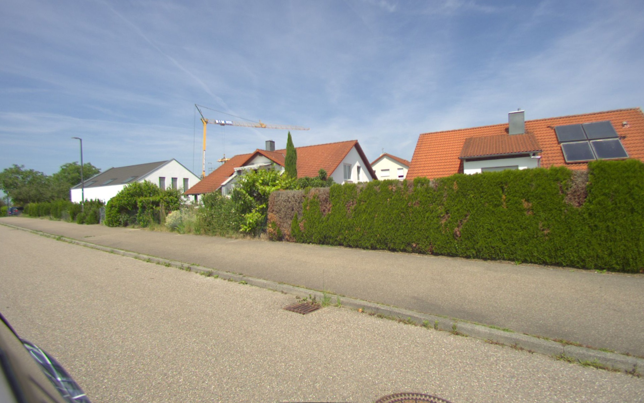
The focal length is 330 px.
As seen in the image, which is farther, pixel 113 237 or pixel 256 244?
pixel 113 237

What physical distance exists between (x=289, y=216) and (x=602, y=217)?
7.67 meters

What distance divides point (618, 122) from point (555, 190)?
17.3 meters

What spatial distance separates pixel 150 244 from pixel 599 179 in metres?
12.8

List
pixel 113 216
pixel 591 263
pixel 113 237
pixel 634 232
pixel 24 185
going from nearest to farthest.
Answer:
1. pixel 634 232
2. pixel 591 263
3. pixel 113 237
4. pixel 113 216
5. pixel 24 185

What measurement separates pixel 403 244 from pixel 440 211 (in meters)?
1.21

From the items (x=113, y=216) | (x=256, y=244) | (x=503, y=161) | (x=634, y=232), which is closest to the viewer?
(x=634, y=232)

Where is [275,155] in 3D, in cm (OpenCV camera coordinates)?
(-348, -359, 2791)

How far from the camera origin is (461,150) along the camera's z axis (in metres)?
18.6

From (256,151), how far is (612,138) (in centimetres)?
2223

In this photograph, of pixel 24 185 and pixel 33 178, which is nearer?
pixel 24 185

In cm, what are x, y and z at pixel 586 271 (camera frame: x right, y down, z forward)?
(457, 116, 566)

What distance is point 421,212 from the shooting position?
7740mm

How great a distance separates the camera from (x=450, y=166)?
19819 millimetres

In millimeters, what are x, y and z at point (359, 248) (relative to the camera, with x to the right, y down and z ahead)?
(1125, 1229, 8847)

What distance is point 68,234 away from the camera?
17.4 metres

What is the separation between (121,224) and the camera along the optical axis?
20351 mm

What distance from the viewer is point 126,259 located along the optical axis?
9.65m

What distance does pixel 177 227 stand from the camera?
1483cm

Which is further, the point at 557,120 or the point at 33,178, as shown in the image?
the point at 33,178

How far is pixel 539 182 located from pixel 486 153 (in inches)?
451

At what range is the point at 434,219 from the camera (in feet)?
24.7

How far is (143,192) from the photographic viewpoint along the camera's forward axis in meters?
19.9
